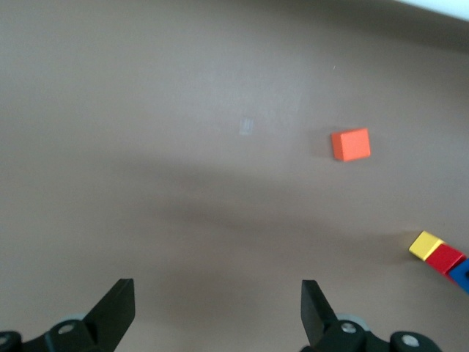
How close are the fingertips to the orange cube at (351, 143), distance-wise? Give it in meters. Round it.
0.42
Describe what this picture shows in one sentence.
Two black gripper fingers reach in from the bottom over a plain greyish surface, with an orange block on its own and yellow, red and blue blocks in a row at the right.
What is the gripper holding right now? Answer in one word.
Nothing
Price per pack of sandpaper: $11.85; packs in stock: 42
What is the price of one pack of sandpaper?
One pack of sandpaper costs $11.85.
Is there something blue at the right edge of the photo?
Yes, there is something blue at the right edge.
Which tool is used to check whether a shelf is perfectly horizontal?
A spirit level
